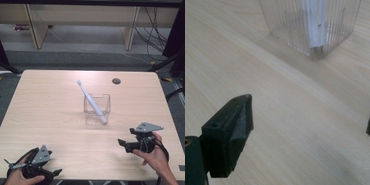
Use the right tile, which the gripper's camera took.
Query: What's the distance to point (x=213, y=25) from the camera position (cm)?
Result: About 29.9 centimeters.
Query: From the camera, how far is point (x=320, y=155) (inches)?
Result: About 5.8 inches.
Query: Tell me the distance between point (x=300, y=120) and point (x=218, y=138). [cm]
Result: About 11.1 centimeters.
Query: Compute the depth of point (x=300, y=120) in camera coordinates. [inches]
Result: About 6.6 inches.
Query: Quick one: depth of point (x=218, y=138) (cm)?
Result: About 6.8 centimeters.
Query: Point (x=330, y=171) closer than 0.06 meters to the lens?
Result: No.
